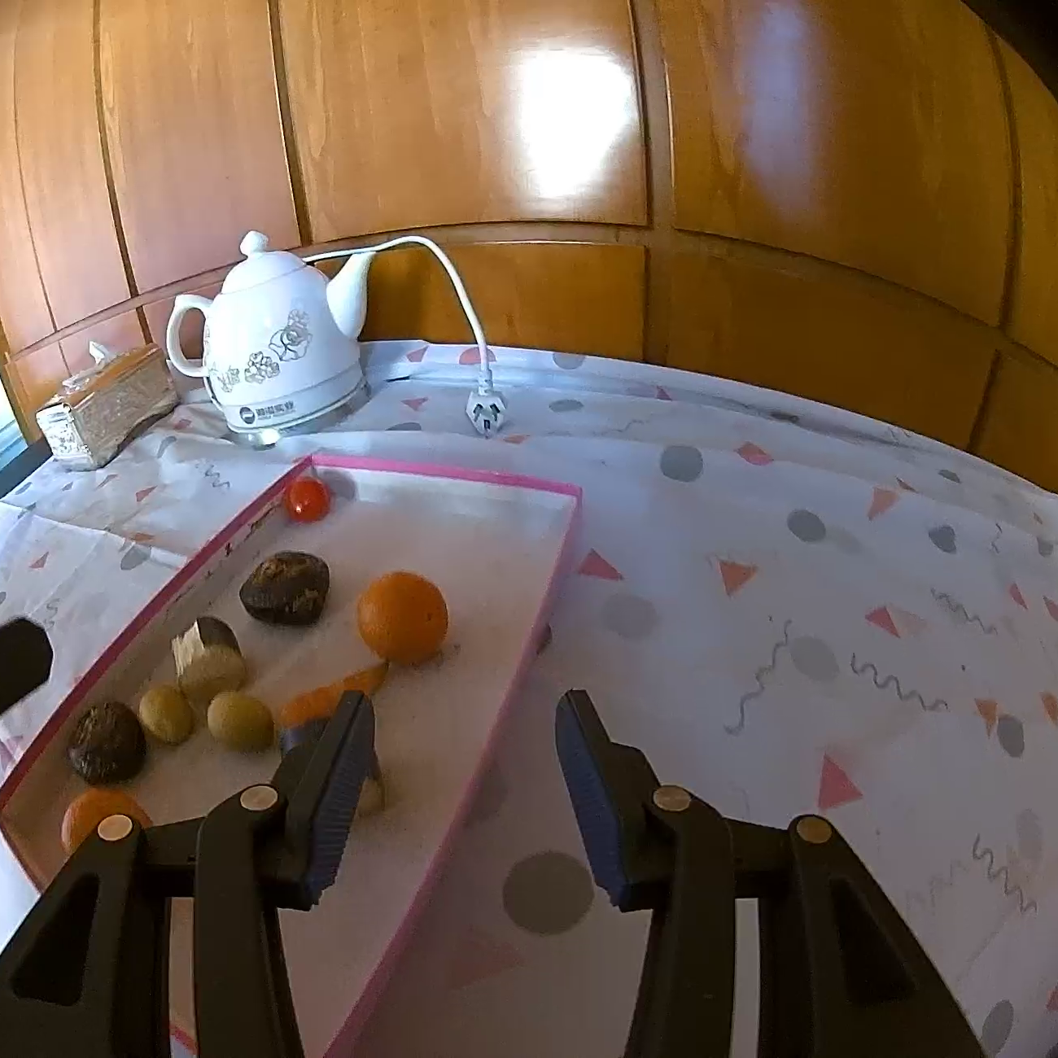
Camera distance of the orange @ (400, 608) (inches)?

Roughly 8 in from the viewpoint.

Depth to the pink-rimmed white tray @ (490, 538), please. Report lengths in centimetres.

Roughly 28 cm from the viewpoint.

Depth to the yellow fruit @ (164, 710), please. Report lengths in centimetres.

Looks like 18 cm.

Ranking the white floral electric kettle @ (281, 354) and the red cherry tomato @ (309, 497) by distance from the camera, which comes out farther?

the white floral electric kettle

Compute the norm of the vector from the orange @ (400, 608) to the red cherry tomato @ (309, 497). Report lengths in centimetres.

Approximately 14 cm.

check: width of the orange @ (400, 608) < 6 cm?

Yes.

